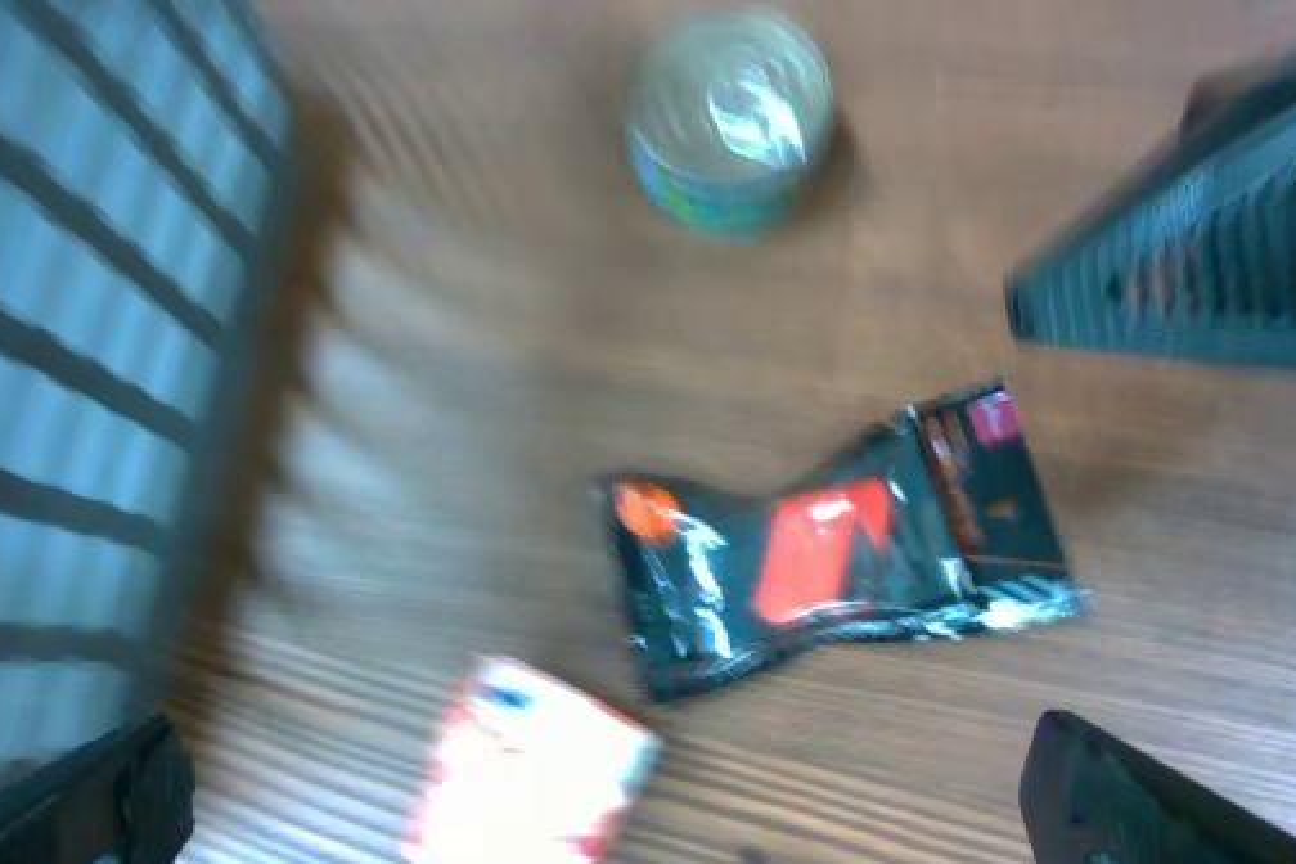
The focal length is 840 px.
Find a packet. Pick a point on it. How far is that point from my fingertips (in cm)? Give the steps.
Where the fingertips would meet: pixel (600, 760), depth ≈ 9.5 cm
Packet: pixel (901, 551), depth ≈ 27.6 cm
Forward = object depth - fingertip depth = 27.6 - 9.5 = 18.1 cm
Right of the fingertips ≈ 9.8 cm
Down from the fingertips ≈ -0.5 cm
Straight-line distance = √(forward² + right² + down²) = √(18.1² + 9.8² + (-0.5)²) = 20.6 cm
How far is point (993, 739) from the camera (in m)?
0.272
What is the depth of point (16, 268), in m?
0.195
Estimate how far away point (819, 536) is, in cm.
27.7
